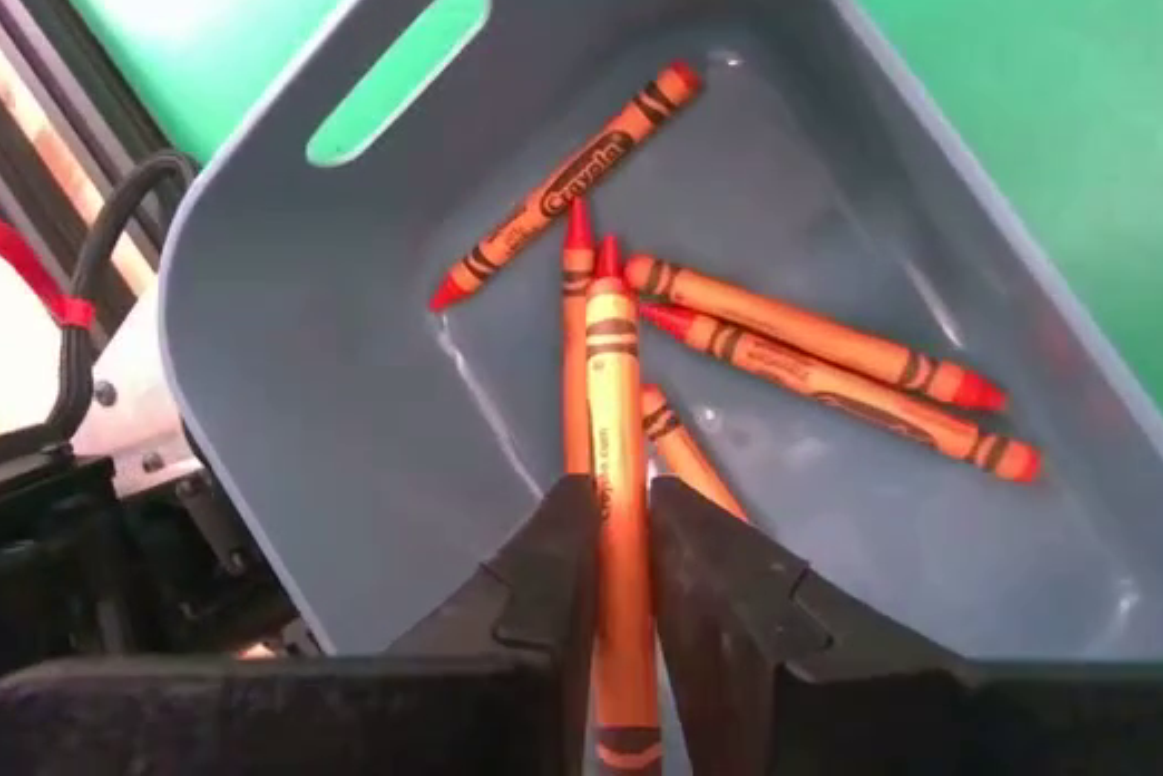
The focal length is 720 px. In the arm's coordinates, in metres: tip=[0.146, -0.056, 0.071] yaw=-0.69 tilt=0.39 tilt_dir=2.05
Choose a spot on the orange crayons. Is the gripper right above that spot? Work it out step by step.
Orange crayons: at (823, 346)
Spot straight below the gripper: (711, 395)
Offset right in the image ≈ 0.026 m
Offset up in the image ≈ 0.015 m
Image right, in the arm's axes = (cos(yaw), sin(yaw)) = (cos(-0.69), sin(-0.69)) = (0.771, -0.637)
Image up, in the arm's axes = (-sin(yaw), cos(yaw)) = (0.637, 0.771)
Move = offset right · image right + offset up · image up = 0.026 · (0.771, -0.637) + 0.015 · (0.637, 0.771) = (0.030, -0.005) m
Target = tip + move = (0.146, -0.056) + (0.030, -0.005) = (0.176, -0.061) m
Length of the move = √(0.030² + (-0.005)²) = 0.030 m
Lined up (within 0.02 m)? 0.030 ≥ 0.02, so no
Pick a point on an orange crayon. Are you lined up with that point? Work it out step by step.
Orange crayon: at (607, 429)
Spot straight below the gripper: (711, 395)
Offset right in the image ≈ -0.002 m
Offset up in the image ≈ 0.014 m, after correcting for the viewing angle (in raw pixels, the point is below the landing spot)
Image right, in the arm's axes = (cos(yaw), sin(yaw)) = (cos(-0.69), sin(-0.69)) = (0.771, -0.637)
Image up, in the arm's axes = (-sin(yaw), cos(yaw)) = (0.637, 0.771)
Move = offset right · image right + offset up · image up = -0.002 · (0.771, -0.637) + 0.014 · (0.637, 0.771) = (0.007, 0.012) m
Target = tip + move = (0.146, -0.056) + (0.007, 0.012) = (0.153, -0.044) m
Length of the move = √(0.007² + 0.012²) = 0.014 m
Lined up (within 0.02 m)? 0.014 < 0.02, so yes
